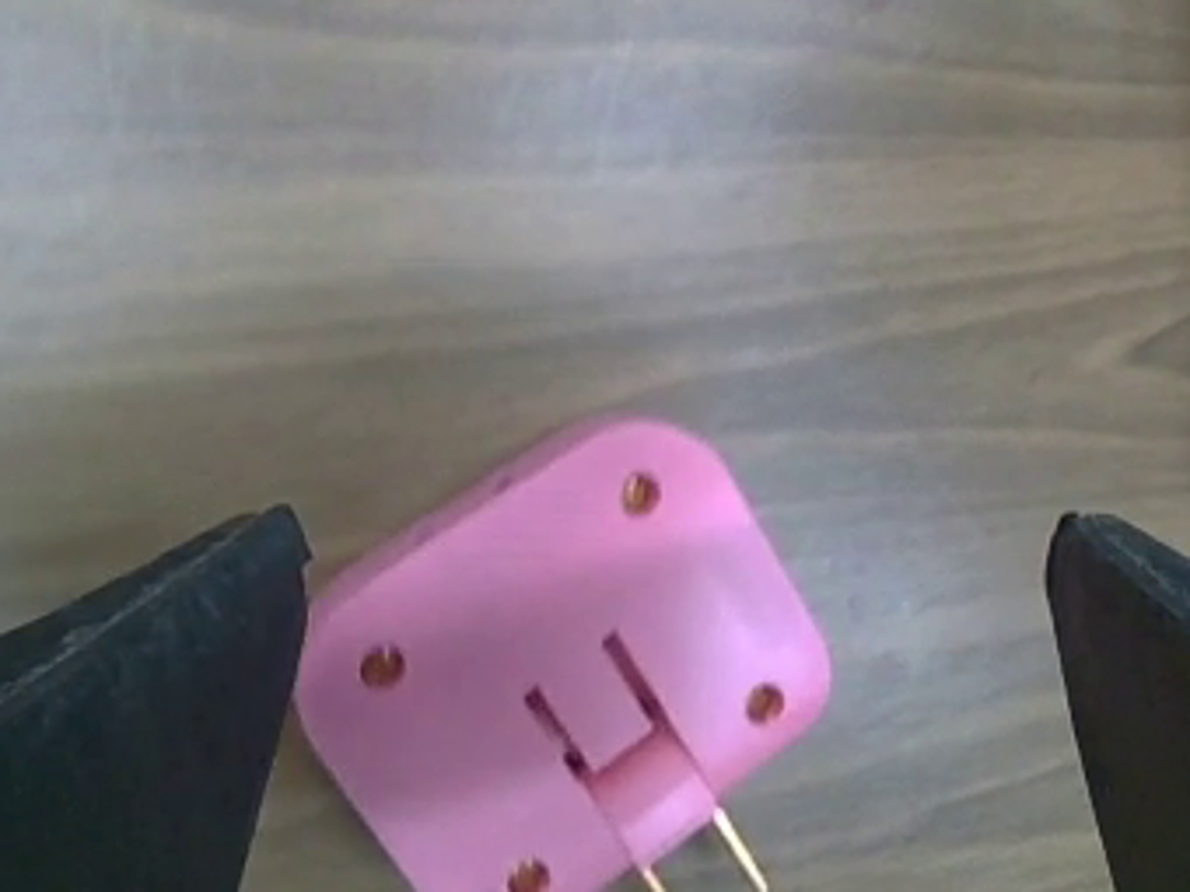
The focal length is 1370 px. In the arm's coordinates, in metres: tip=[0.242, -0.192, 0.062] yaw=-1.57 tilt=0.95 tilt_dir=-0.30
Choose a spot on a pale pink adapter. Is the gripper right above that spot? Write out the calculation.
Pale pink adapter: pixel (547, 687)
Spot straight below the gripper: (589, 518)
Error right in the image ≈ -0.005 m
Error up in the image ≈ -0.023 m
Image right, in the arm's axes = (cos(yaw), sin(yaw)) = (cos(-1.57), sin(-1.57)) = (0.001, -1.000)
Image up, in the arm's axes = (-sin(yaw), cos(yaw)) = (1.000, 0.001)
Move = error right * image right + error up * image up = -0.005 * (0.001, -1.000) + (-0.023) * (1.000, 0.001) = (-0.023, 0.005) m
Target = tip + move = (0.242, -0.192) + (-0.023, 0.005) = (0.219, -0.187) m
Distance to move = sqrt((-0.023)^2 + 0.005^2) = 0.024 m
Lined up (within 0.02 m)? 0.024 >= 0.02, so no
